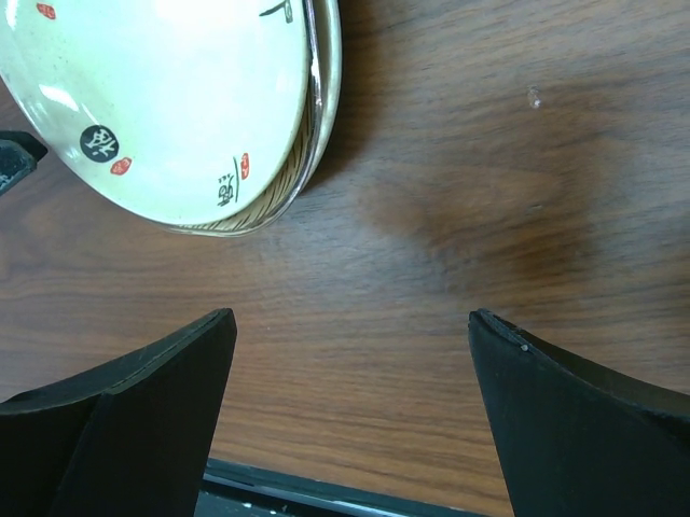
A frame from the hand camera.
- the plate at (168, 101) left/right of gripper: left
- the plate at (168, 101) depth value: 0.190 m
